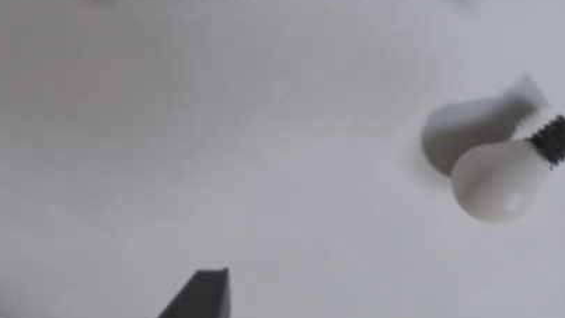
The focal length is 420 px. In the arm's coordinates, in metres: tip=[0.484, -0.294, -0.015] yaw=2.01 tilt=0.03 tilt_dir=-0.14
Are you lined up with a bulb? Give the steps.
Bulb: pixel (513, 171)
Going straight down, the gripper lands at: (403, 127)
Error right in the image ≈ 0.030 m
Error up in the image ≈ -0.003 m
Image right, in the arm's axes = (cos(yaw), sin(yaw)) = (cos(2.01), sin(2.01)) = (-0.425, 0.905)
Image up, in the arm's axes = (-sin(yaw), cos(yaw)) = (-0.905, -0.425)
Move = error right · image right + error up · image up = 0.030 · (-0.425, 0.905) + (-0.003) · (-0.905, -0.425) = (-0.010, 0.028) m
Target = tip + move = (0.484, -0.294) + (-0.010, 0.028) = (0.474, -0.266) m
Length of the move = √((-0.010)² + 0.028²) = 0.030 m
Lined up (within 0.02 m)? 0.030 ≥ 0.02, so no
